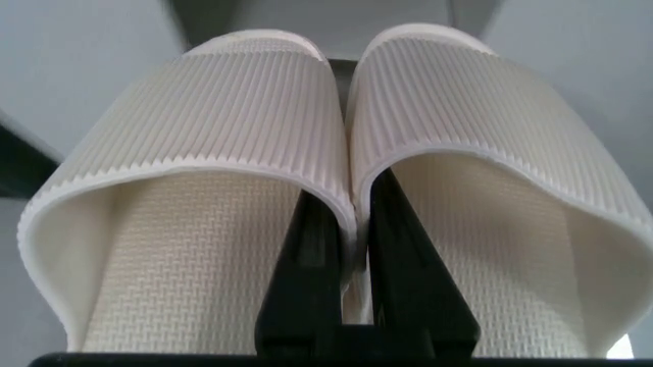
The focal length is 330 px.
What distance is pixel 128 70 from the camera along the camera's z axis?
310mm

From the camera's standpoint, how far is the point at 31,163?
449 millimetres

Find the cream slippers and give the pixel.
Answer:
(305, 133)

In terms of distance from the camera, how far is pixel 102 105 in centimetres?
35.0
